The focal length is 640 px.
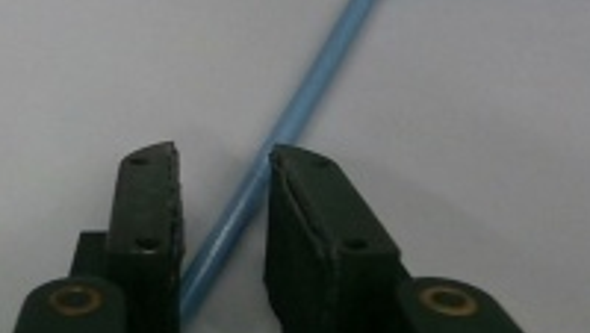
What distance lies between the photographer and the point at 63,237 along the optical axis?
10.5cm

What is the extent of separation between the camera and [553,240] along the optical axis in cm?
11.9

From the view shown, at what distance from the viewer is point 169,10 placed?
0.396ft

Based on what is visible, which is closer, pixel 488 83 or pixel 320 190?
pixel 320 190

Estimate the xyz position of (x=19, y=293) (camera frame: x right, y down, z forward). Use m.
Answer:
(-0.046, 0.021, 0.101)

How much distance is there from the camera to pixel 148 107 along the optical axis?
11.4 centimetres

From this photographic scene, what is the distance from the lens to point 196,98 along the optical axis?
0.116 m

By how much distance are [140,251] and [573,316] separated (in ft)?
0.258

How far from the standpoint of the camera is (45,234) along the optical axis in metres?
0.105

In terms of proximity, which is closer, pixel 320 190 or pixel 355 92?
pixel 320 190

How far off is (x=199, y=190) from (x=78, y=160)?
0.022 m

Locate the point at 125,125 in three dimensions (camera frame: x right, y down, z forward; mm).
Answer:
(-31, -7, 113)

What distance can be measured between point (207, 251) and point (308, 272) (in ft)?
0.117

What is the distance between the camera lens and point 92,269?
7.7cm

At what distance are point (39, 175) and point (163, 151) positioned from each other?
0.034m

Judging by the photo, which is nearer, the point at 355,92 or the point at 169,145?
the point at 169,145

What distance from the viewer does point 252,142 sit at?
0.115 meters

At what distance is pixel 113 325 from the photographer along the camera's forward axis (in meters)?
0.062

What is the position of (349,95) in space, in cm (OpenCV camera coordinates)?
(0.9, -1.3, 12.1)

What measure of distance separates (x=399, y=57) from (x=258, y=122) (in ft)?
0.097

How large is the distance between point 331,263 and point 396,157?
52 millimetres
